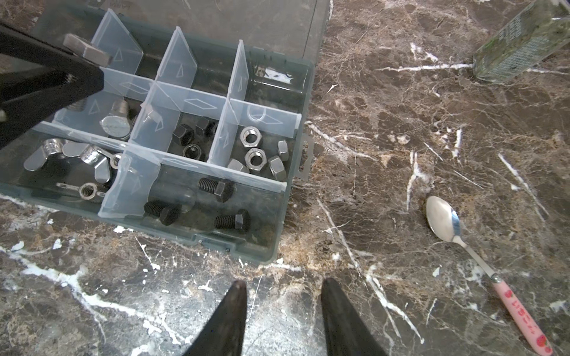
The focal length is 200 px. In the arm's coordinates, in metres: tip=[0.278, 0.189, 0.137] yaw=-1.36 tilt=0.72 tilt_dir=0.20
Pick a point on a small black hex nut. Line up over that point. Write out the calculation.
Small black hex nut: at (183, 135)
Where the gripper would land: (281, 256)
Error right in the picture ≈ -0.108 m
Error up in the picture ≈ 0.121 m
Picture right, in the arm's axes = (cos(yaw), sin(yaw)) = (cos(-1.36), sin(-1.36)) = (0.209, -0.978)
Picture up, in the arm's axes = (-sin(yaw), cos(yaw)) = (0.978, 0.209)
Move = error right * picture right + error up * picture up = -0.108 * (0.209, -0.978) + 0.121 * (0.978, 0.209) = (0.096, 0.131) m
Target = tip + move = (0.278, 0.189) + (0.096, 0.131) = (0.374, 0.320) m
Length of the move = sqrt(0.096^2 + 0.131^2) = 0.162 m
Lined up to begin with (within 0.02 m)? 0.162 >= 0.02, so no
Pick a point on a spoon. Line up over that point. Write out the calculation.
Spoon: at (440, 213)
Where the gripper would land: (281, 256)
Error right in the picture ≈ 0.176 m
Error up in the picture ≈ 0.043 m
Picture right, in the arm's axes = (cos(yaw), sin(yaw)) = (cos(-1.36), sin(-1.36)) = (0.209, -0.978)
Picture up, in the arm's axes = (-sin(yaw), cos(yaw)) = (0.978, 0.209)
Move = error right * picture right + error up * picture up = 0.176 * (0.209, -0.978) + 0.043 * (0.978, 0.209) = (0.079, -0.163) m
Target = tip + move = (0.278, 0.189) + (0.079, -0.163) = (0.357, 0.026) m
Length of the move = sqrt(0.079^2 + (-0.163)^2) = 0.181 m
Lined up to begin with (within 0.02 m)? 0.181 >= 0.02, so no
